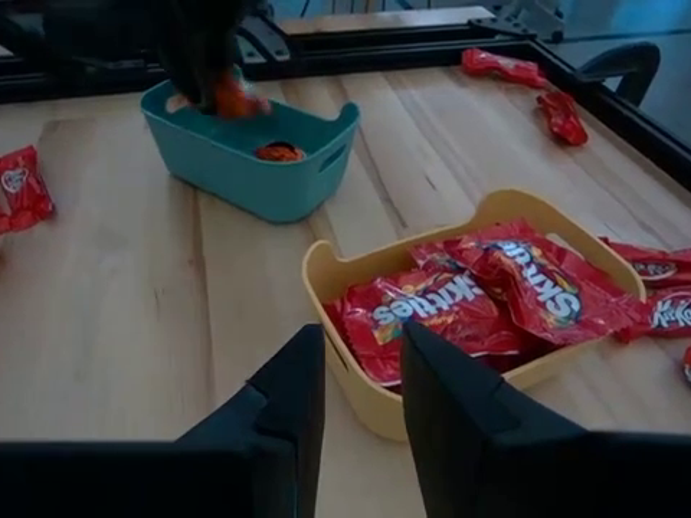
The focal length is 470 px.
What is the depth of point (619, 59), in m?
0.471
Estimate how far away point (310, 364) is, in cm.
8.2
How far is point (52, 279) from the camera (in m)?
0.302
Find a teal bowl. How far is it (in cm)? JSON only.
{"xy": [252, 158], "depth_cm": 30.3}
